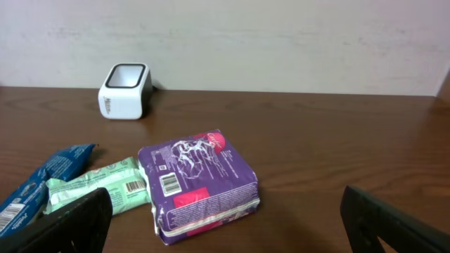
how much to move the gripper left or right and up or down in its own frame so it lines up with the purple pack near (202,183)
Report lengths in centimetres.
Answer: left: 2.4 cm and down: 9.2 cm
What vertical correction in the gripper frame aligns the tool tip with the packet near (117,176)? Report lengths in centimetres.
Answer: down: 10.9 cm
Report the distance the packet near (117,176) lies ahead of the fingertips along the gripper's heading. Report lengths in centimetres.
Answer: roughly 16.4 cm
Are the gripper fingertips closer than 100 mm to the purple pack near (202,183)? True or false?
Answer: false
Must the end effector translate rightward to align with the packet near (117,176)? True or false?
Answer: false
